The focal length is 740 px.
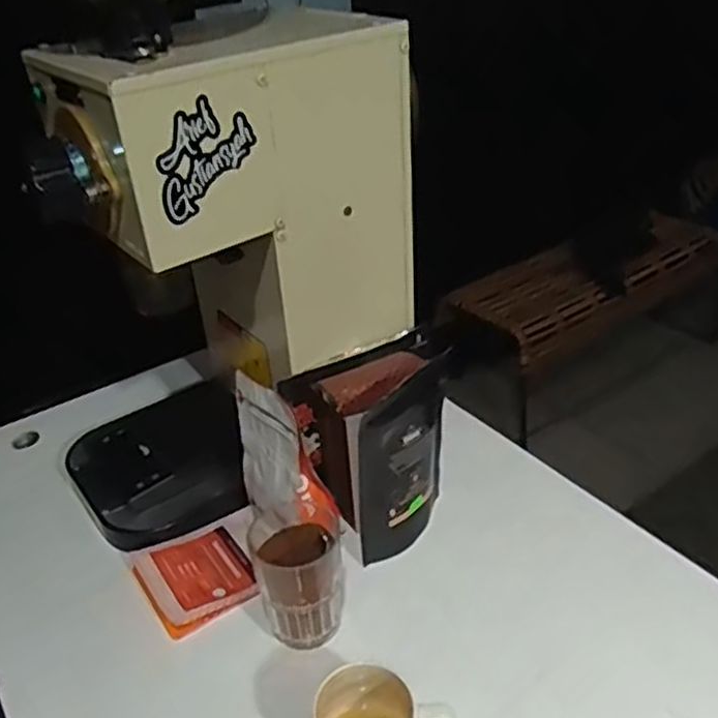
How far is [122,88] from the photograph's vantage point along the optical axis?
1.793ft

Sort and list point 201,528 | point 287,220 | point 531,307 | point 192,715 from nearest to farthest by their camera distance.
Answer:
point 192,715 < point 287,220 < point 201,528 < point 531,307

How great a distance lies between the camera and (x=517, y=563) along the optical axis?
0.751 metres

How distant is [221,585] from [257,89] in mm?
465

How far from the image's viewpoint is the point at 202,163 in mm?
619

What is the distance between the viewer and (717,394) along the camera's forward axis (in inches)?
98.84

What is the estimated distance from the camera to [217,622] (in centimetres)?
68.9

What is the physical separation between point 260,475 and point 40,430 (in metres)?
0.402

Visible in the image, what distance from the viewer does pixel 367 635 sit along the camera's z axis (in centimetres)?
66.5

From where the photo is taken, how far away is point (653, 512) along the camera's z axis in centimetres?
205.0

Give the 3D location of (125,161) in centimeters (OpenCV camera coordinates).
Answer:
(-19.3, -16.3, 60.8)

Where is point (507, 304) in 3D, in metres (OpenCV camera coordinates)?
(0.446, -0.163, 2.223)

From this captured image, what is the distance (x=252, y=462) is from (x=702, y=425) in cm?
201.2

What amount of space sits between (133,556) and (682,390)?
2221 mm

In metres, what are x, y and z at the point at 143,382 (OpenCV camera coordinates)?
(-0.318, 0.034, 1.076)

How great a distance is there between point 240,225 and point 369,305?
0.197 metres

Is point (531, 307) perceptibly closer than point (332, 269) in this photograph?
No

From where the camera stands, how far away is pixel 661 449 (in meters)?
2.265

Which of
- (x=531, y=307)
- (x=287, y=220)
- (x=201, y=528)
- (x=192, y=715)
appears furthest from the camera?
(x=531, y=307)

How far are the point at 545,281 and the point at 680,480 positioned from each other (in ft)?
2.349

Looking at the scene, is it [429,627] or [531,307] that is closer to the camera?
[429,627]

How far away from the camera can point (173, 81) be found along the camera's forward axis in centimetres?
56.8

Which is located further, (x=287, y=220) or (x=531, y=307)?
(x=531, y=307)
